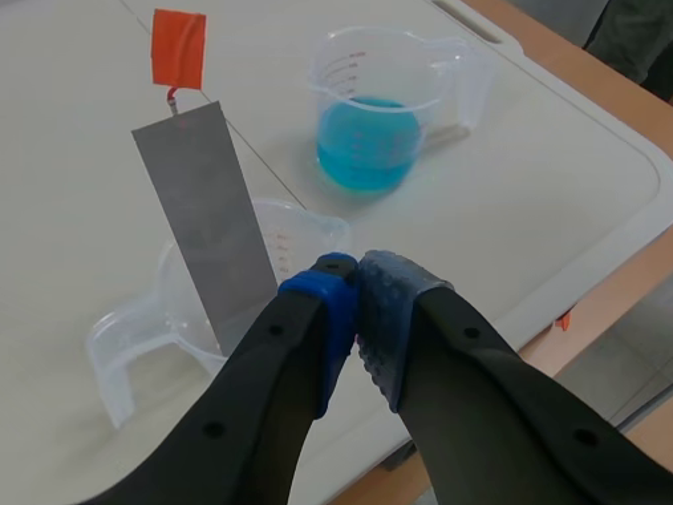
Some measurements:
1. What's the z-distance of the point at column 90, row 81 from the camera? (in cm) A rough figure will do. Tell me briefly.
It's about 44 centimetres away.
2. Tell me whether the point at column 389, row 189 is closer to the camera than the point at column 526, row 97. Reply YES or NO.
YES
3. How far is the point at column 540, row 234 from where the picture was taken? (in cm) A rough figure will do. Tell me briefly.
38 centimetres or so.
